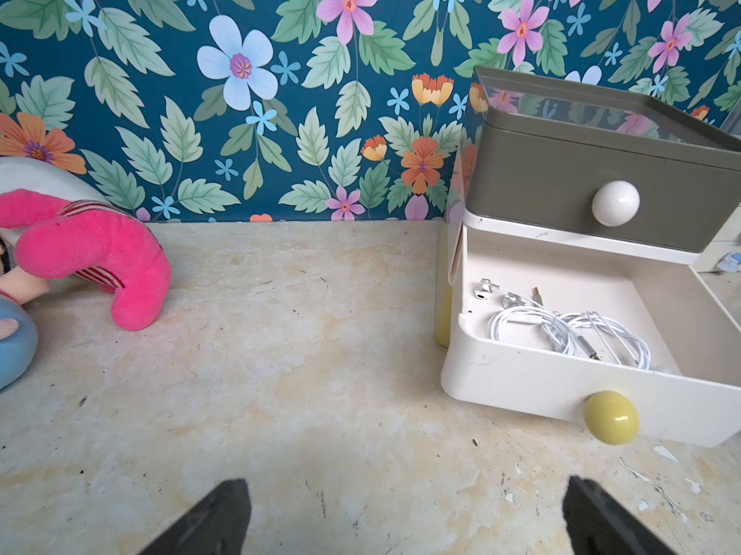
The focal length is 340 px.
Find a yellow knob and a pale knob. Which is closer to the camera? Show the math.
Yellow knob: at (609, 410), depth ≈ 19.5 cm
Pale knob: at (616, 203), depth ≈ 23.0 cm
Depths: 19.5 < 23.0
Closer to the camera: yellow knob
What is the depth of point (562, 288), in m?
0.319
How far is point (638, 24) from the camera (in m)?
0.505
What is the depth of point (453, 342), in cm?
21.5
